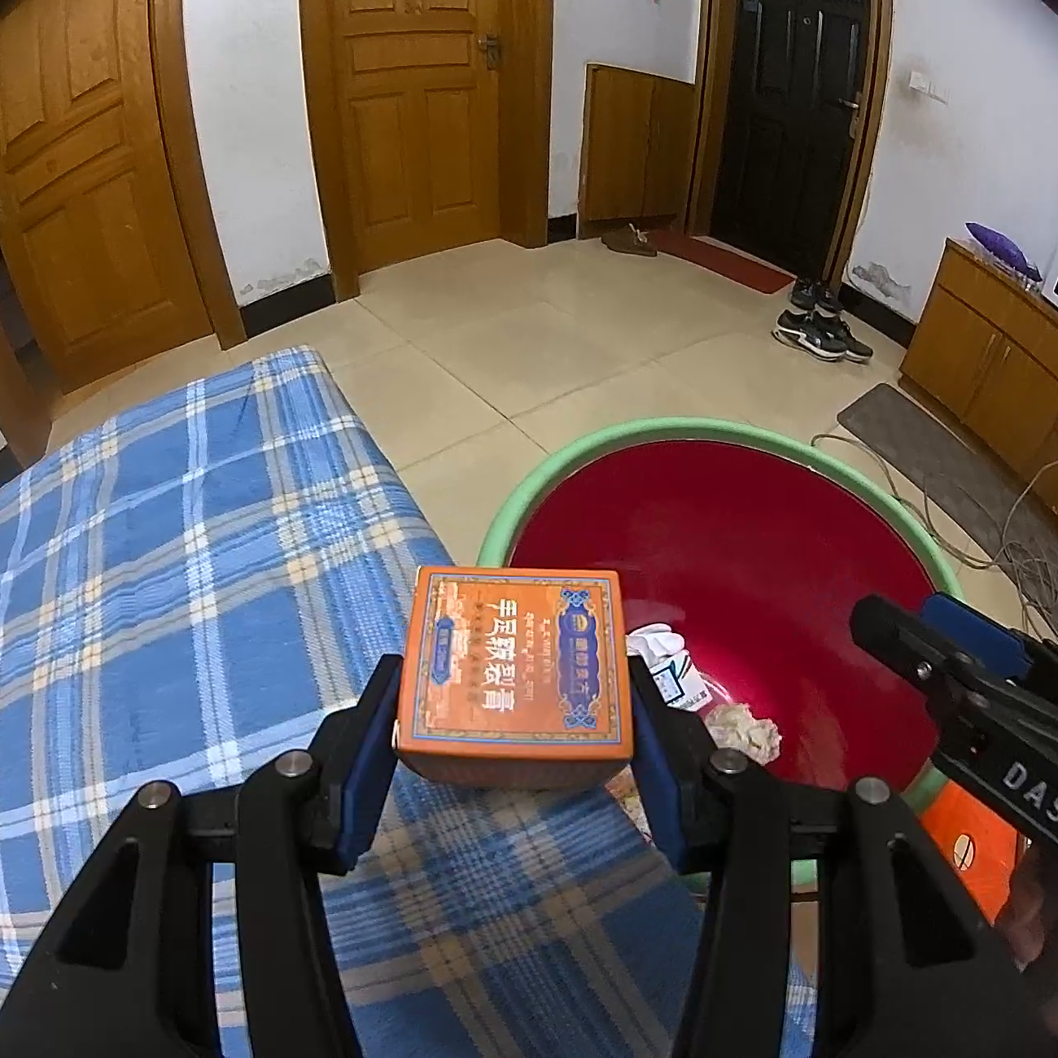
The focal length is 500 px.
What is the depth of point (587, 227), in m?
2.01
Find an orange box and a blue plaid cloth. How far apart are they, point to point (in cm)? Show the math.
Orange box: pixel (517, 666), depth ≈ 9.9 cm
Blue plaid cloth: pixel (196, 582), depth ≈ 18.3 cm
Offset in the image plane ≈ 13.8 cm
Depth offset = 18.3 - 9.9 = 8.4 cm
Total distance = √(offset in the image plane² + depth offset²) = √(13.8² + 8.4²) = 16.2 cm
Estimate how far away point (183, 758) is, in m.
0.14
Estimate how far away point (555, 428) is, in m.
1.12
